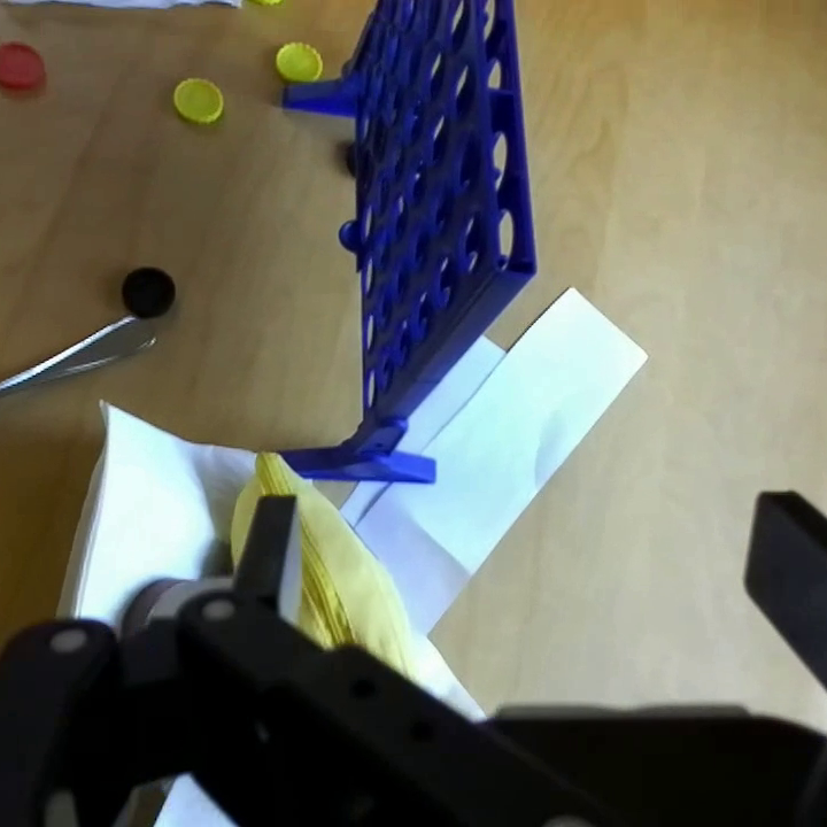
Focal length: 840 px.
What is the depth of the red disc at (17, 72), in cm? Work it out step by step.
Actual size ≈ 3.8 cm
Endpoints: (10, 42), (23, 97)
Size in pixels = sqrt((23 - 10)^2 + (97 - 42)^2) = 57 px
Distance = focal length * actual size / size in pixels = 840 * 3.8 / 57 = 56.0 cm
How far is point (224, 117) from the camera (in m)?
0.571
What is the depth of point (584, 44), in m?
0.675
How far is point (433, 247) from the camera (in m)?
0.361
